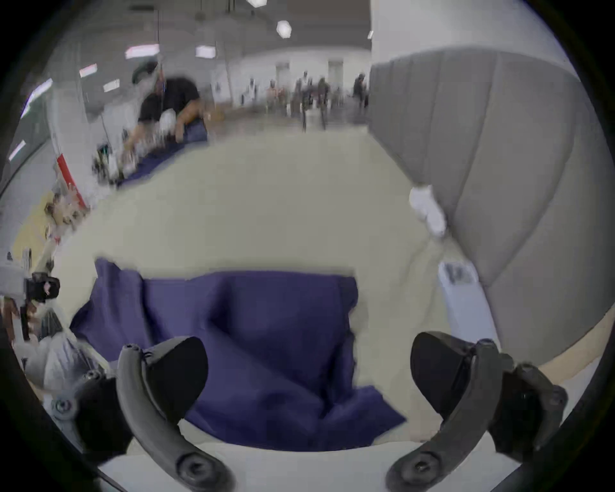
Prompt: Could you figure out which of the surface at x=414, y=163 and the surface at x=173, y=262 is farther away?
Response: surface at x=414, y=163

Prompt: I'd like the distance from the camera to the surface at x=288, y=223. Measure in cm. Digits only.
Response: 40.2

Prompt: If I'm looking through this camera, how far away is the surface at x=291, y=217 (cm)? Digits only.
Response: 41.8

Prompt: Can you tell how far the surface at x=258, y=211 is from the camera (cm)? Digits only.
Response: 44.3

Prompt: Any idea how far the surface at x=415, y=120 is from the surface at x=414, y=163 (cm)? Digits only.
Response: 12.4

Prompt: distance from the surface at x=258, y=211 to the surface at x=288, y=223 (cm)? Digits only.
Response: 10.0

